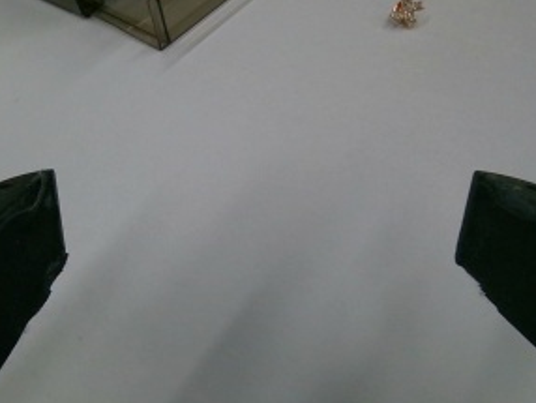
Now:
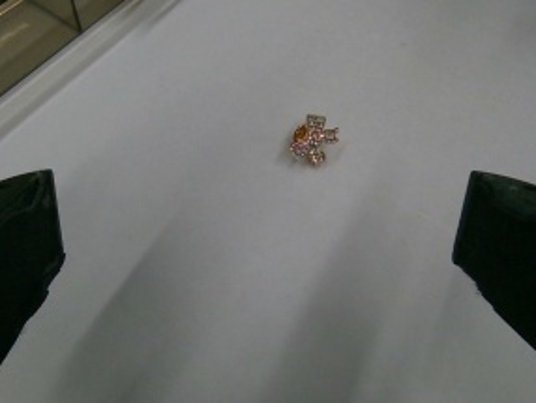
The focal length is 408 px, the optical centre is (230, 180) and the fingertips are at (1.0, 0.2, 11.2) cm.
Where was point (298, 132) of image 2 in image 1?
[396, 6]
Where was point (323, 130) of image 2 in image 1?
[412, 3]
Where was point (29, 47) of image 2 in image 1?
out of view
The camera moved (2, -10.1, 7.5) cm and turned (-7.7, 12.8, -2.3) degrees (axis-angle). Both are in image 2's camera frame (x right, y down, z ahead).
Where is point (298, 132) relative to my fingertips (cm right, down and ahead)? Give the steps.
In image 1: (396, 6)
Lens distortion: small
Corrected for the turn = (396, 6) rotated by (7.7, -12.8, 2.3) degrees = (312, -44)
Parallax in y = -44 − 132 = -176 px
Pixels from centre = -44 − 180 = -224 px
Depth = (focal length × move down − pixels from centre × move ahead) ÷ parallax = (408 × (-10.1) − (-224) × 7.5) ÷ (-176) = (-4120.8 − (-1680)) ÷ (-176) = -2440.8 ÷ (-176) = 13.9 cm
Right of the camera = (x − centre x) × depth ÷ focal length = (298 − 230) × 13.9 ÷ 408 = 2.3 cm
Down from the camera = (y − centre y) × depth ÷ focal length = (132 − 180) × 13.9 ÷ 408 = -1.6 cm
Offset = (right, down, depth) − fingertips = (2.3, -1.6, 13.9) − (1.0, 0.2, 11.2) = (1.3, -1.8, 2.7) cm
Would closing now pinch that exact spot? no
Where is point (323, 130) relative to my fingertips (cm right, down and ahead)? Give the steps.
In image 1: (412, 3)
Lens distortion: small
Corrected for the turn = (412, 3) rotated by (7.7, -12.8, 2.3) degrees = (327, -44)
Parallax in y = -44 − 130 = -174 px
Pixels from centre = -44 − 180 = -224 px
Depth = (focal length × move down − pixels from centre × move ahead) ÷ parallax = (408 × (-10.1) − (-224) × 7.5) ÷ (-174) = (-4120.8 − (-1680)) ÷ (-174) = -2440.8 ÷ (-174) = 14.0 cm
Right of the camera = (x − centre x) × depth ÷ focal length = (323 − 230) × 14.0 ÷ 408 = 3.2 cm
Down from the camera = (y − centre y) × depth ÷ focal length = (130 − 180) × 14.0 ÷ 408 = -1.7 cm
Offset = (right, down, depth) − fingertips = (3.2, -1.7, 14.0) − (1.0, 0.2, 11.2) = (2.2, -1.9, 2.8) cm
Would closing now pinch that exact spot? no
